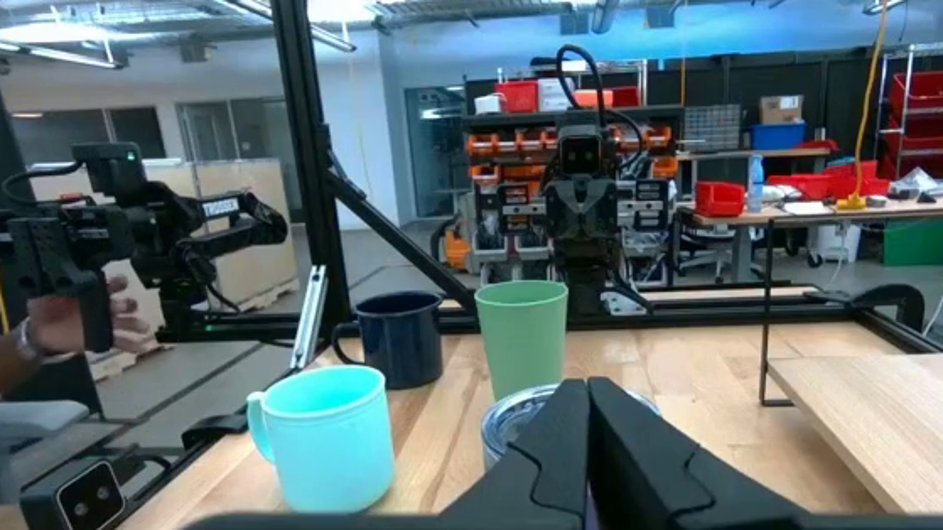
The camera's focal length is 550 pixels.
Is it true or false that the cyan mug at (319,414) lies on the side of the green cup opposite the left?
=> false
Passing an item from the spot of the cyan mug to the spot of the green cup, which image direction does it move: right or left?
=> right
